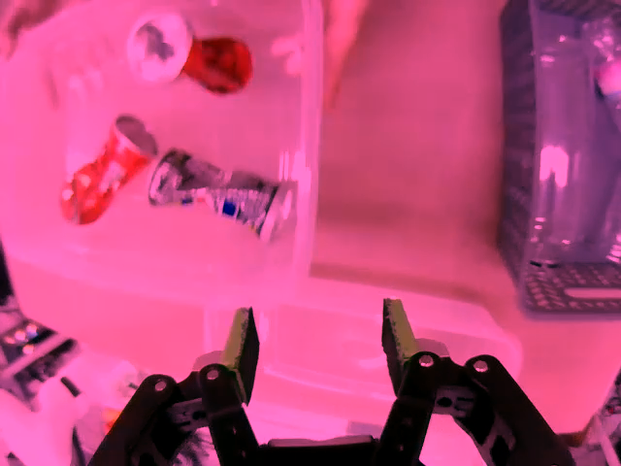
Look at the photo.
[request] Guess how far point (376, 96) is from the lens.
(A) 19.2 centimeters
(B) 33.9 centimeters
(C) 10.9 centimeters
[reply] B
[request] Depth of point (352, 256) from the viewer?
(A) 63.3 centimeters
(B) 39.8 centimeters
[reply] B
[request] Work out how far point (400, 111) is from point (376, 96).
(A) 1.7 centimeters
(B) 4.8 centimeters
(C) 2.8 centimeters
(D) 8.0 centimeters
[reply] C
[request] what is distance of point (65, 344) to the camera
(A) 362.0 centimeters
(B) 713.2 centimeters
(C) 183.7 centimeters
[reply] C
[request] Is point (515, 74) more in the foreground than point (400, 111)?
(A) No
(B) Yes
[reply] B
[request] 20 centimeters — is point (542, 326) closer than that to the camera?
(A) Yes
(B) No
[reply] B
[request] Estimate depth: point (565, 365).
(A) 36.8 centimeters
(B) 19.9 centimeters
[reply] A
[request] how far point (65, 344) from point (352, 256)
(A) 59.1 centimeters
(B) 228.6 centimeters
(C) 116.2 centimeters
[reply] B
